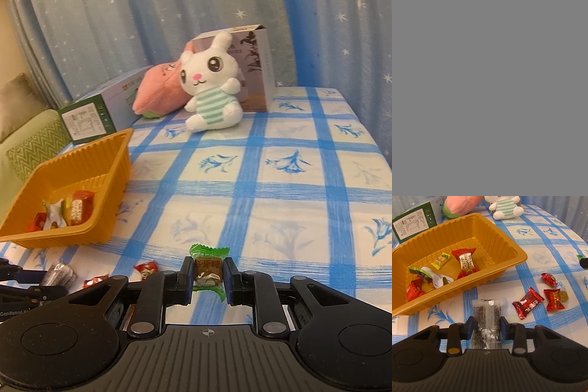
**Question:** Please report how much more distance separates the camera from the white rabbit plush seen at (211,89) than from the tray seen at (109,211). Roughly is fine.
**Answer:** 9 centimetres

**Question:** Please report how much more distance separates the camera from the grey carton seen at (257,66) than from the surface at (256,289). Roughly is fine.
**Answer:** 30 centimetres

**Question:** Please report how much more distance separates the camera from the surface at (45,63) than from the surface at (144,107). Roughly is fine.
**Answer:** 53 centimetres

